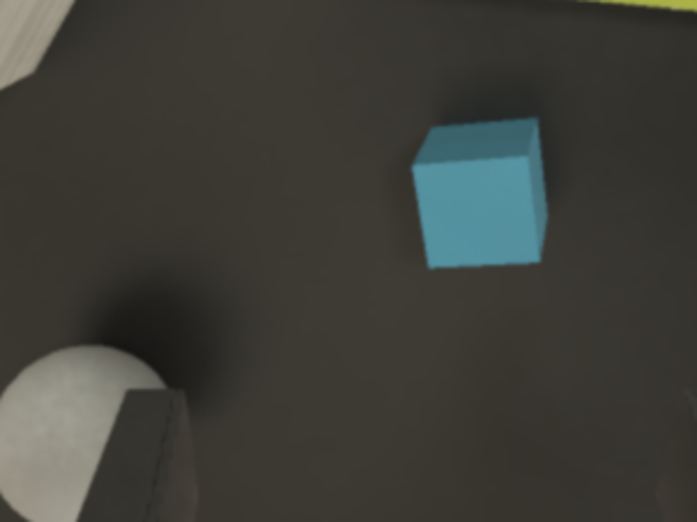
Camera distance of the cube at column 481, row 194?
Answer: 16.7 cm
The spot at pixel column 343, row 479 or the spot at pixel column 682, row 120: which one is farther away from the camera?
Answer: the spot at pixel column 343, row 479
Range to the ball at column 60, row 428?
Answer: 19.7 cm
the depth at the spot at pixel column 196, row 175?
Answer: 20.3 cm
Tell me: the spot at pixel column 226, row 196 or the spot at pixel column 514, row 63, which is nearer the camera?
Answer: the spot at pixel column 514, row 63
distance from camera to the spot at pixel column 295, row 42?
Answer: 18.4 cm
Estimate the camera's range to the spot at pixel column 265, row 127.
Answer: 19.4 cm
